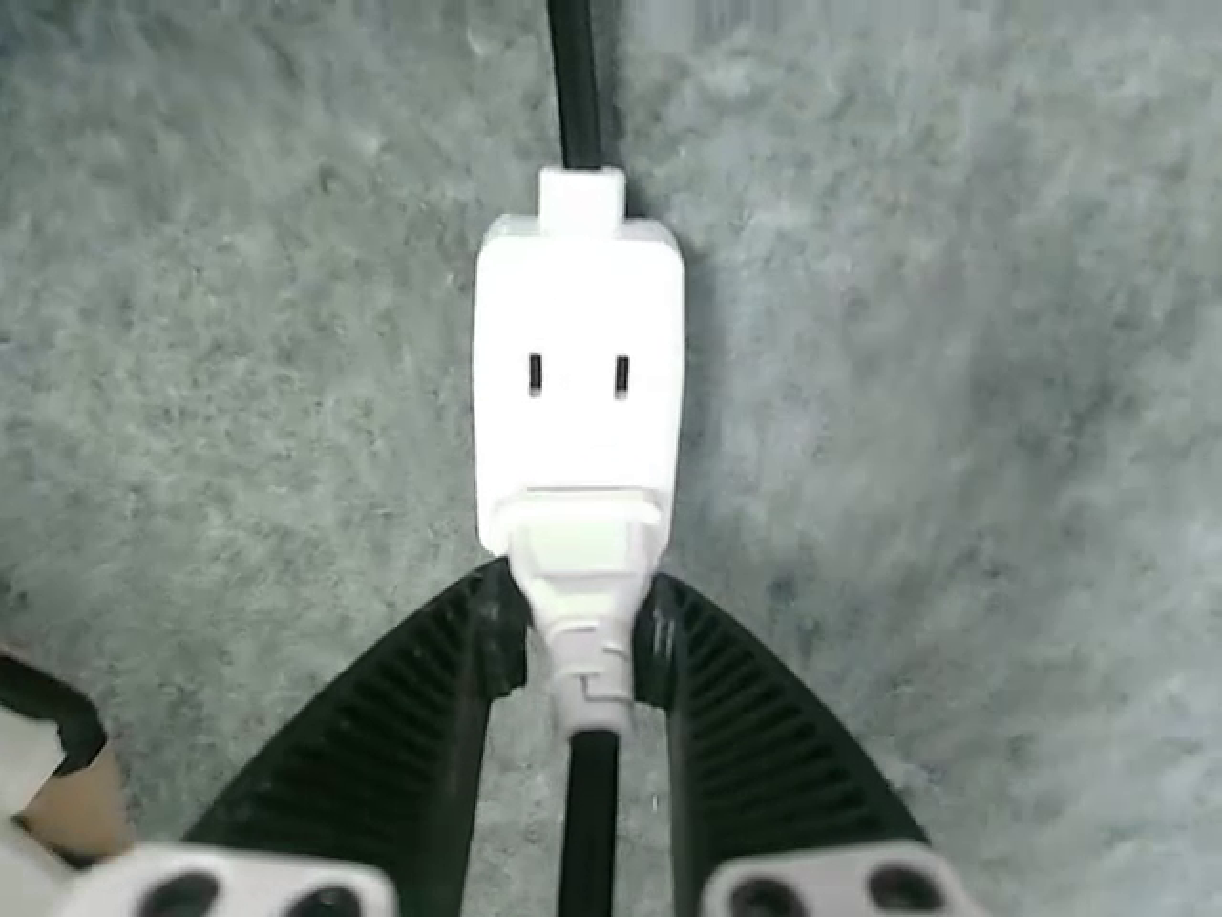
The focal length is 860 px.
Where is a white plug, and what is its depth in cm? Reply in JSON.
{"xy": [579, 285], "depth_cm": 10.8}
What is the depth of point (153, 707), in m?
0.17
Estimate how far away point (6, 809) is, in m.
0.16
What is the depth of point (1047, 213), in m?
0.12
